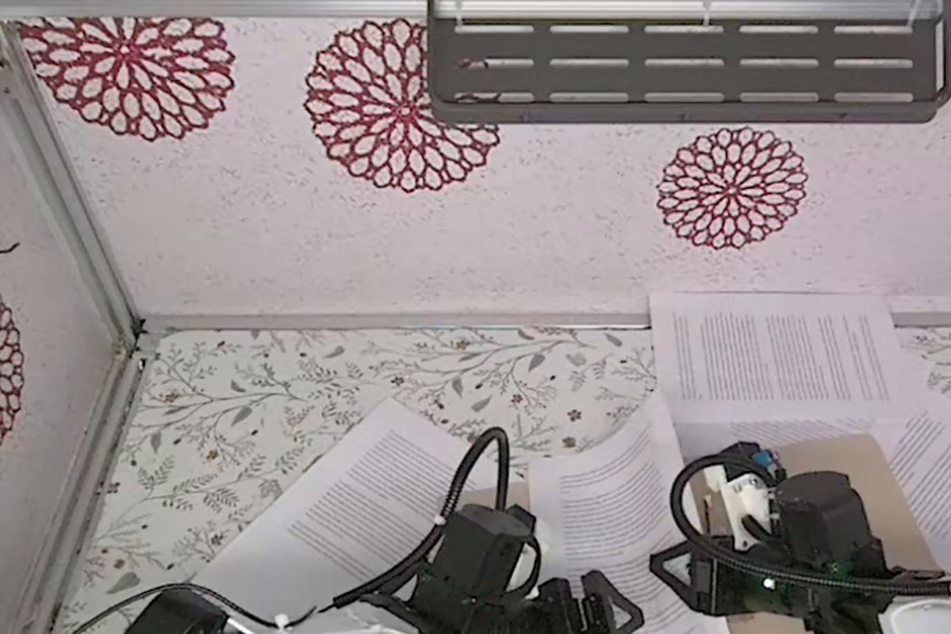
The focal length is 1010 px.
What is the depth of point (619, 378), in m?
1.182
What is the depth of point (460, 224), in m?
1.171
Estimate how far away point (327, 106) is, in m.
1.054
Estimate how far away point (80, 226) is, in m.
1.136
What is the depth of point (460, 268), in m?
1.225
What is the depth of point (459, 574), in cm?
75.5
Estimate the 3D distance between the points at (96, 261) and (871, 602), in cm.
94.4
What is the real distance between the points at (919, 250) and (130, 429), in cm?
94.9
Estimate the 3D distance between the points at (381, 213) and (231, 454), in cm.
32.0
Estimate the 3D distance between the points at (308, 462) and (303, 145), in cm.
34.2
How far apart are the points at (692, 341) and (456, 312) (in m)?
0.297
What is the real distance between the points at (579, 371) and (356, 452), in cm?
27.8
